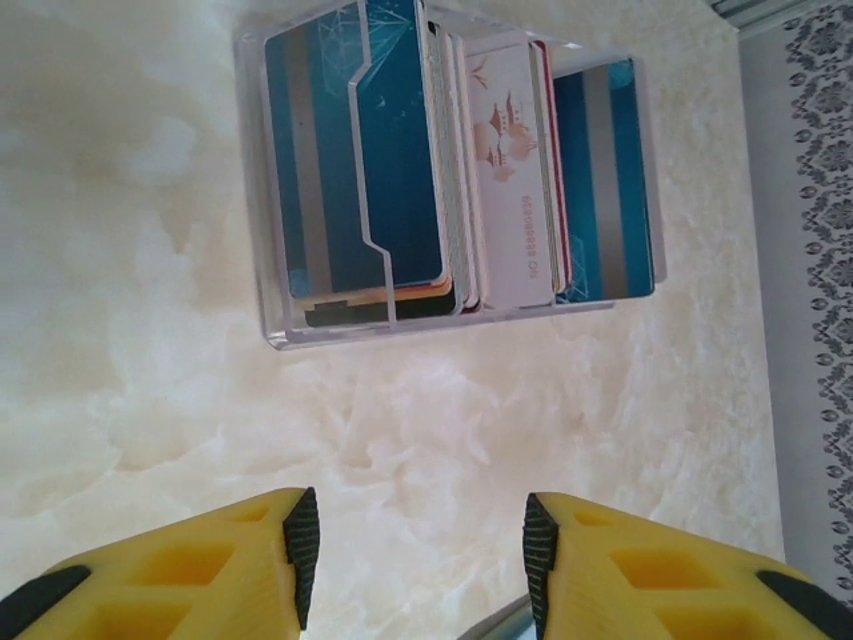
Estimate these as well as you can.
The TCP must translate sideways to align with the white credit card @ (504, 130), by 1.0 inches to the right.
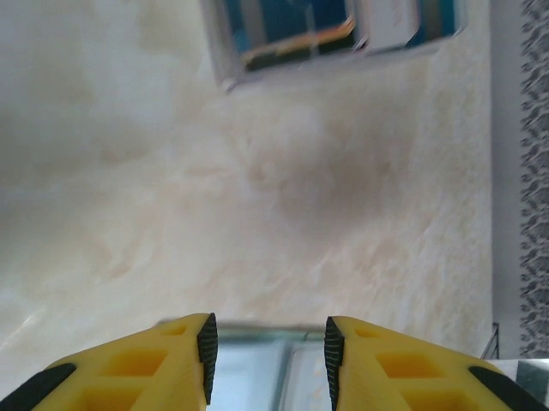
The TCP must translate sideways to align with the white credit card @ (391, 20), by 2.2 inches to the right.
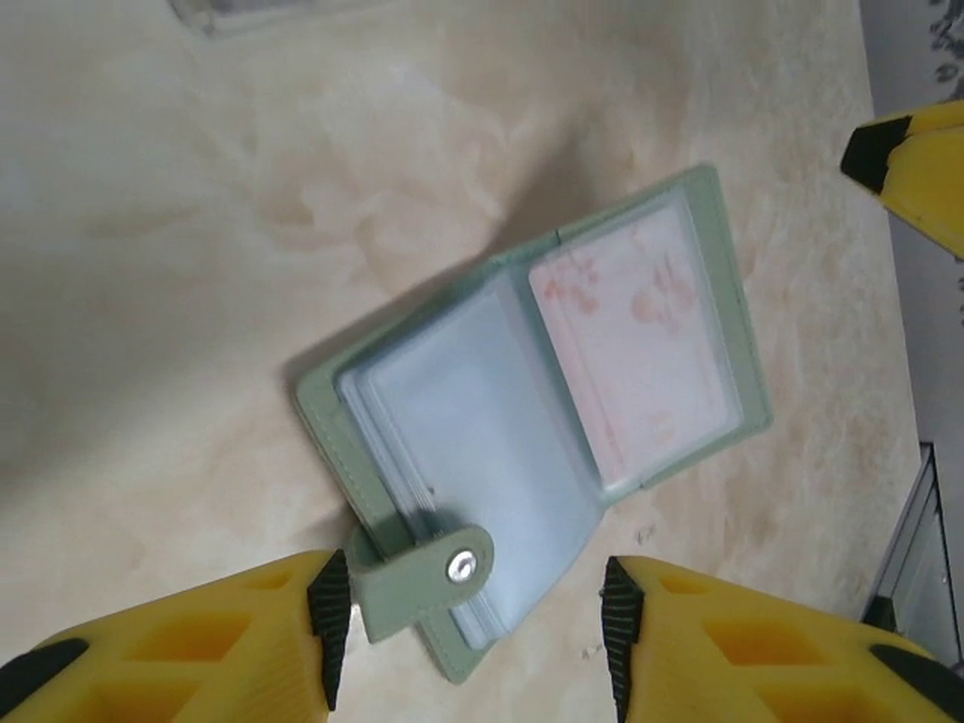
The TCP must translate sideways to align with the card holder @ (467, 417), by 0.1 inches to the left.
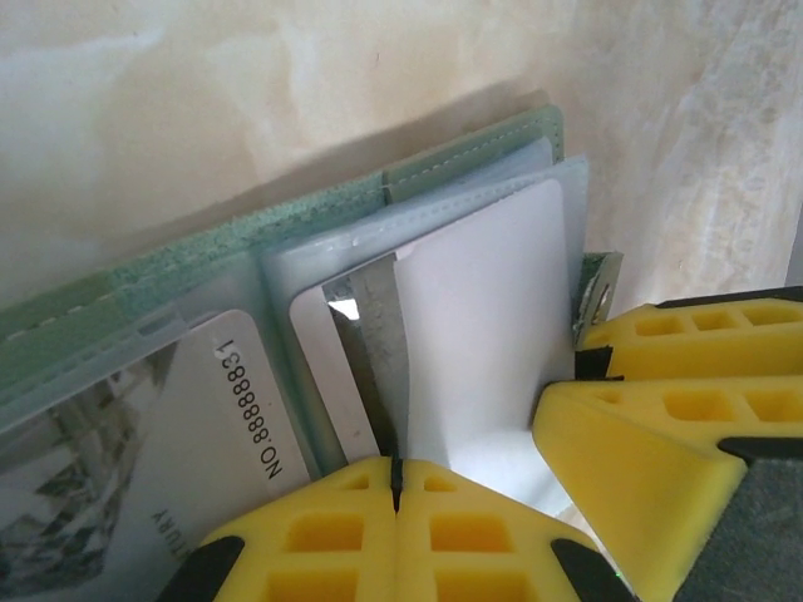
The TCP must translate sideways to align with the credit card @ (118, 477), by 1.4 inches to the left.
